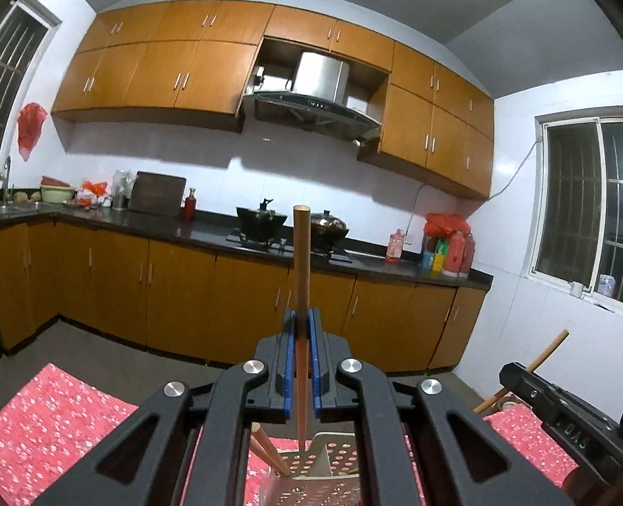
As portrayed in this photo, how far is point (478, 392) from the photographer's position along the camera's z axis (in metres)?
1.457

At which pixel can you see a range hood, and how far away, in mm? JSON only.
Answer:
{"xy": [315, 101], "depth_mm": 1290}

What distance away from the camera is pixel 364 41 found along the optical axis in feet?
4.378

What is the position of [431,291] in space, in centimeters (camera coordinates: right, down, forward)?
(78.0, 24.7, 153.4)

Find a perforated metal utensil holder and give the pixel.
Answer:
(324, 477)

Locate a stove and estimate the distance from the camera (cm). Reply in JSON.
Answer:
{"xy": [248, 244], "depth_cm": 135.3}

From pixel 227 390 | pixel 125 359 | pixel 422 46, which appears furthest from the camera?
pixel 422 46

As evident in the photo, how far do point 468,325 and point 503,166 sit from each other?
4.375 feet

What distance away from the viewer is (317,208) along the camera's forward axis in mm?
1864

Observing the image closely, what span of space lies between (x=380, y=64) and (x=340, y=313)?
1681 millimetres

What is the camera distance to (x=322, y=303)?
1.390 m

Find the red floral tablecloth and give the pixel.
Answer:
[53,418]

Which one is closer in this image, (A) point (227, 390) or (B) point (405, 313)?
(A) point (227, 390)

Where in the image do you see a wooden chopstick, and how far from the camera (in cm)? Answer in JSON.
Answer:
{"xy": [302, 264], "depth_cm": 9.9}

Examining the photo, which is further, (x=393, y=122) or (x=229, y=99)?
(x=393, y=122)

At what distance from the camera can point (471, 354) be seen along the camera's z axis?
1675 millimetres

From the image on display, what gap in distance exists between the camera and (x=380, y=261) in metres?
1.800

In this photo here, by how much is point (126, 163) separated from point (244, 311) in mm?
1466

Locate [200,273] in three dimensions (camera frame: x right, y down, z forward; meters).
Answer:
(-0.565, 0.106, 1.224)

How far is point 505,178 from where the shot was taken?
1588 millimetres

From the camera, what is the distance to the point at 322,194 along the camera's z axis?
1.856 meters

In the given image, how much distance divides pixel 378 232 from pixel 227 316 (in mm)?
1305
